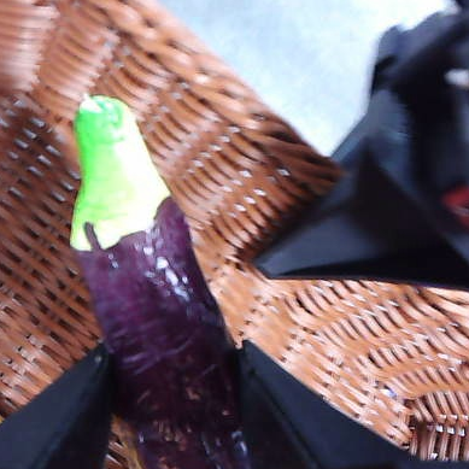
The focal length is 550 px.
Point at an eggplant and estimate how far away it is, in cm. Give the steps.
Pixel: (168, 341)
Opposite edges: (104, 335), (217, 306)
Apparent size = sqrt((217 - 104)**2 + (335 - 306)**2) = 117 px
Real size ~ 2.6 cm
Distance = focal length * real size / apparent size = 550 * 2.6 / 117 = 12.2 cm
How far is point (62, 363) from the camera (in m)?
0.210
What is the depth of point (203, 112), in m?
0.205
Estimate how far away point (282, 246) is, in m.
0.210
